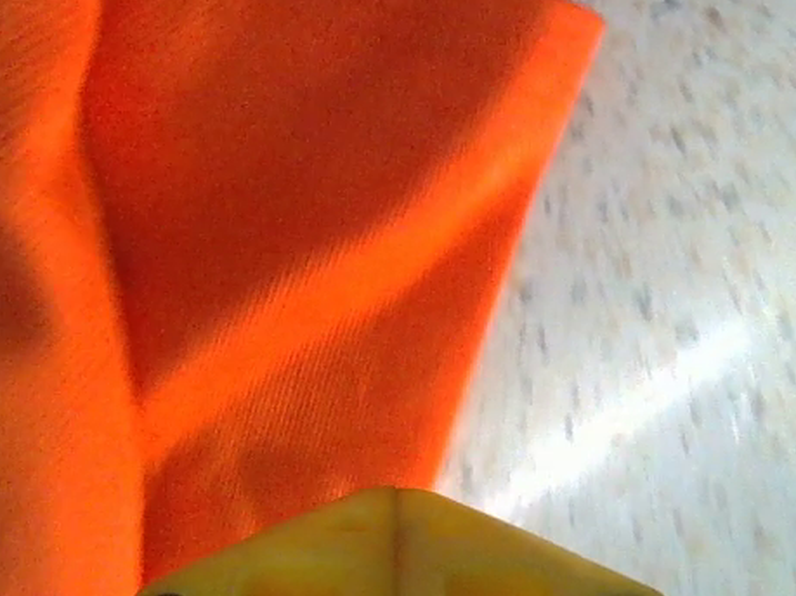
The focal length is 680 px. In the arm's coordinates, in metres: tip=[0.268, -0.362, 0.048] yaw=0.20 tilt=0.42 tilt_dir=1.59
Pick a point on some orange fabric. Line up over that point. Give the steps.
Orange fabric: at (188, 163)
Where the gripper would land: (383, 451)
Error right in the picture ≈ -0.034 m
Error up in the picture ≈ 0.054 m
Picture right, in the arm's axes = (cos(yaw), sin(yaw)) = (cos(0.20), sin(0.20)) = (0.980, 0.199)
Picture up, in the arm's axes = (-sin(yaw), cos(yaw)) = (-0.199, 0.980)
Move = error right · picture right + error up · picture up = -0.034 · (0.980, 0.199) + 0.054 · (-0.199, 0.980) = (-0.044, 0.046) m
Goal = tip + move = (0.268, -0.362) + (-0.044, 0.046) = (0.224, -0.316) m
Distance to move = √((-0.044)² + 0.046²) = 0.064 m
Lined up before the move (within 0.02 m)? 0.064 ≥ 0.02, so no
